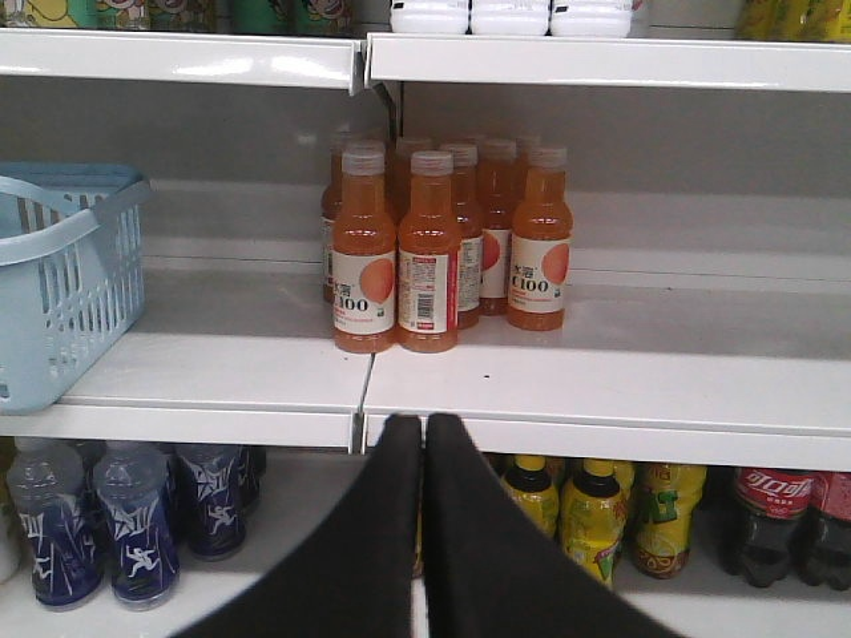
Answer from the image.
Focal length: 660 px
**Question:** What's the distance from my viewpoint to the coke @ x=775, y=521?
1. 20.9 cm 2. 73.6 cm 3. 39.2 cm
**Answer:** 2. 73.6 cm

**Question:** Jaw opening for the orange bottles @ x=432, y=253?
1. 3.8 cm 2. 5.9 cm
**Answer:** 2. 5.9 cm

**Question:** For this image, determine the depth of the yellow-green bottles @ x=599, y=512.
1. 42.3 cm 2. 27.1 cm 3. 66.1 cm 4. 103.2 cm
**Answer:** 3. 66.1 cm

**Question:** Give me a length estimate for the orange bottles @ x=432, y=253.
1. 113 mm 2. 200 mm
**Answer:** 2. 200 mm

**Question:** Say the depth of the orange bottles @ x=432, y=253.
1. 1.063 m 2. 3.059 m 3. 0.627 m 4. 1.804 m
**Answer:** 3. 0.627 m

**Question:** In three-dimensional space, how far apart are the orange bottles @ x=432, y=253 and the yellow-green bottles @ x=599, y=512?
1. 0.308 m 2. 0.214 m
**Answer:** 1. 0.308 m

